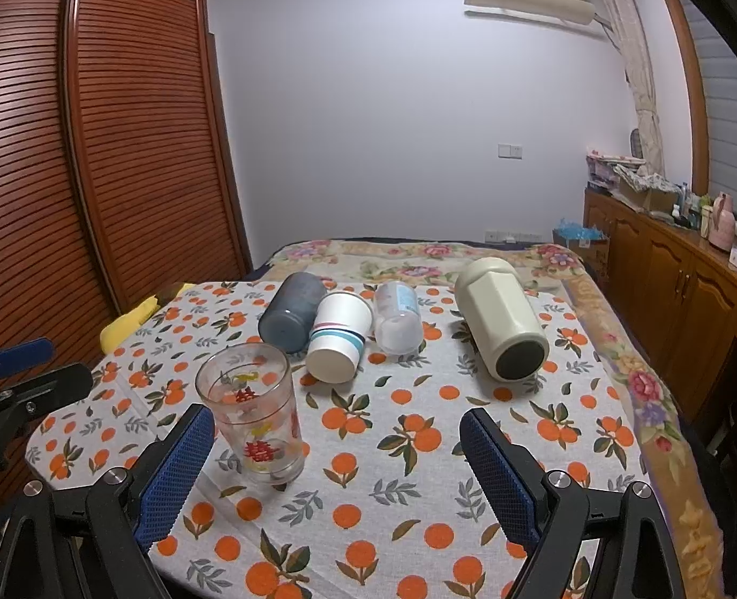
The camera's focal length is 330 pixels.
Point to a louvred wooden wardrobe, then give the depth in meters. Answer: (x=79, y=177), 0.58m
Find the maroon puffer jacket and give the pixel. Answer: can't see any maroon puffer jacket
